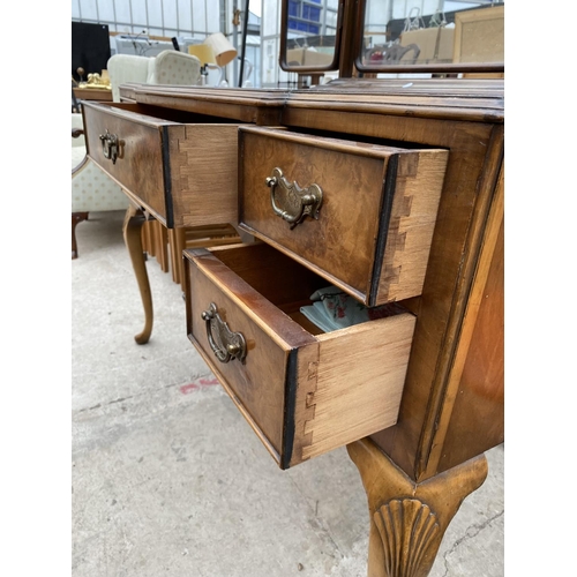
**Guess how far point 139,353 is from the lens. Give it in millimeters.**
1721mm

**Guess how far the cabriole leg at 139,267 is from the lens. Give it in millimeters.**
1641mm

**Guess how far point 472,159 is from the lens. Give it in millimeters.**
789mm

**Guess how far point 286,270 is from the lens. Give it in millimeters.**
1168mm

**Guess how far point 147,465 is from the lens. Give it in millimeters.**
1337mm

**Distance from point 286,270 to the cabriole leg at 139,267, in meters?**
0.602m

